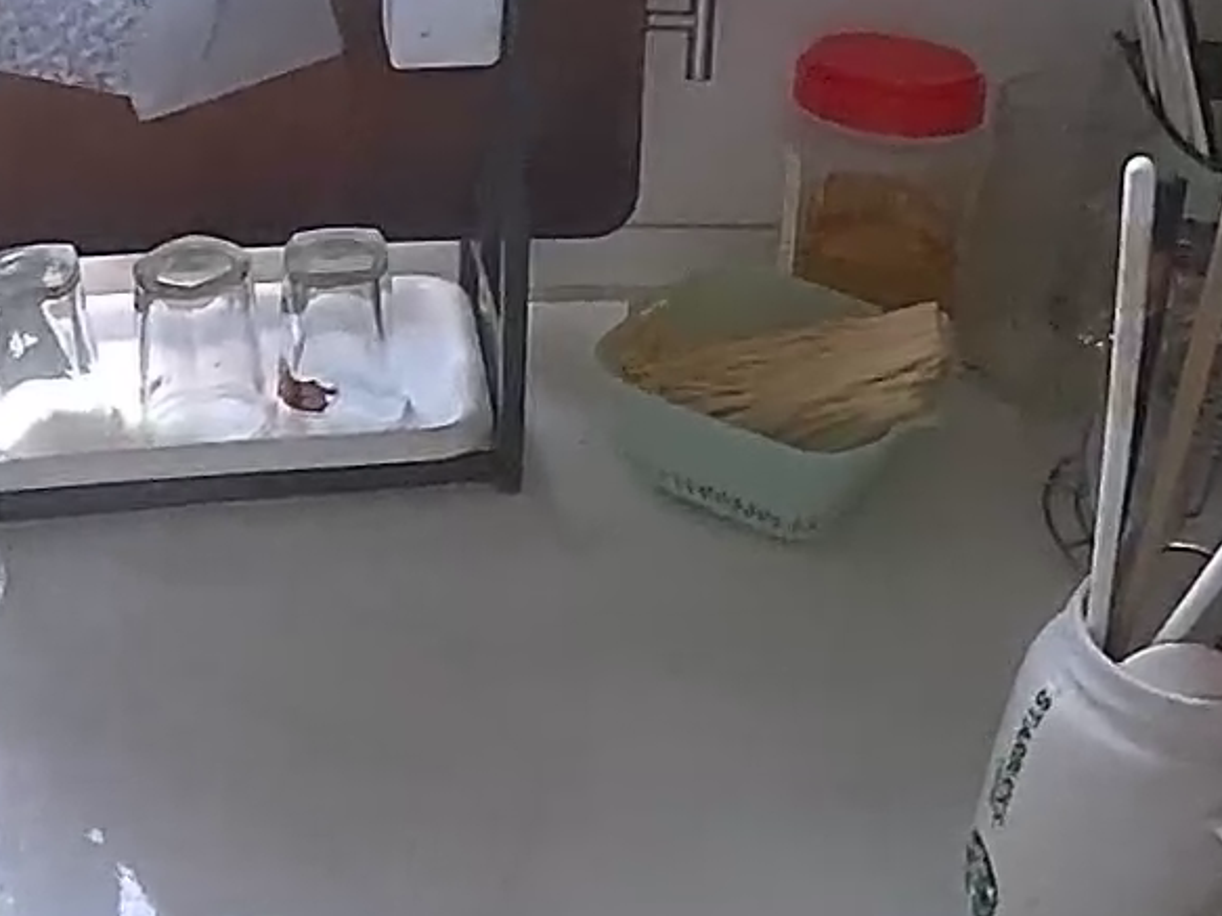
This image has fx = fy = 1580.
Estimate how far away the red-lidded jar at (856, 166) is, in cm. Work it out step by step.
True size ~ 9.3 cm
Opposite edges: (787, 158), (976, 181)
Size in pixels = sqrt((976 - 787)**2 + (181 - 158)**2) = 190 px
Distance from the camera = focal length * true size / size in pixels = 1580 * 9.3 / 190 = 77.3 cm
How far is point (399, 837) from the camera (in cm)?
53.5
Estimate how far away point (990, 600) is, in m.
0.681
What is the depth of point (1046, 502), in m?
0.737
